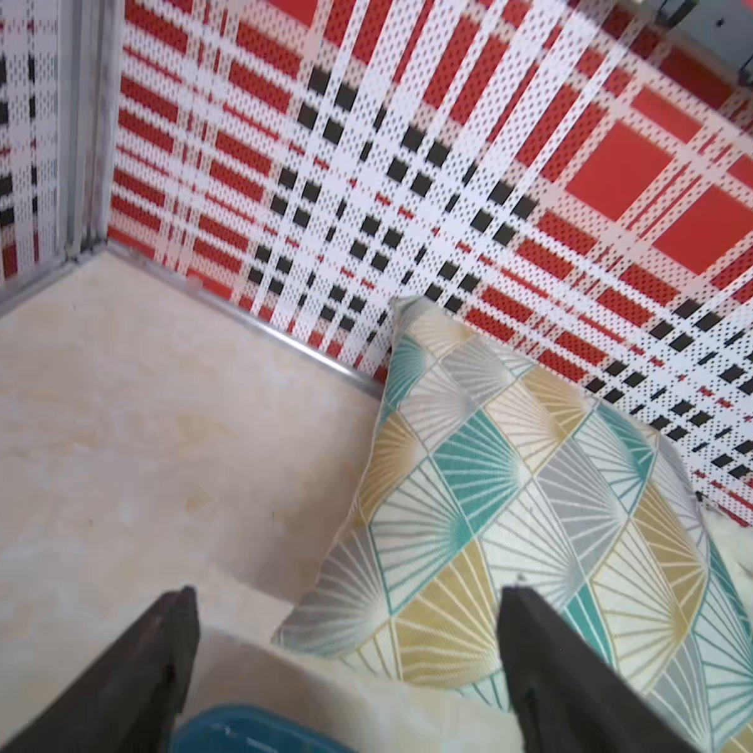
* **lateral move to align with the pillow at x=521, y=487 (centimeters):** 13.4 to the right
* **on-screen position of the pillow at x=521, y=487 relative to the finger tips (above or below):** above
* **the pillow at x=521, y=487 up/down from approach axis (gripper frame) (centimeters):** 13.2 down
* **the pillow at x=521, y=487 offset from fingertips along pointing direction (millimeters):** 189
